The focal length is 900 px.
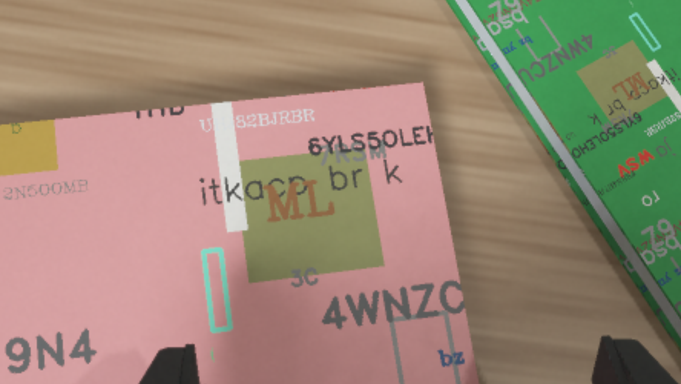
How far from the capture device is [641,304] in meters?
0.197

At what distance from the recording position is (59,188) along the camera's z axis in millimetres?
176

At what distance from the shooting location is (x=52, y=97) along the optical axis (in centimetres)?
19.3

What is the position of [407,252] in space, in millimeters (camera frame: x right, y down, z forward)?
(13, 12, 182)

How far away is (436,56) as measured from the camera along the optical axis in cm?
20.7

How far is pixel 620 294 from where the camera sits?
197 millimetres

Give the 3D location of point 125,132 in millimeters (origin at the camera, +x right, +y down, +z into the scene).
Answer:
(-43, -12, 181)

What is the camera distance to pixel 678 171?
0.197 meters

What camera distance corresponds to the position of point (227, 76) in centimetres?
19.9

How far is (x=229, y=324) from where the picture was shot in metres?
0.173

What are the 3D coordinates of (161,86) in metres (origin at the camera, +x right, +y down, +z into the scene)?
(-0.039, -0.023, 0.197)

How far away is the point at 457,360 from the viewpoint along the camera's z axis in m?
0.177
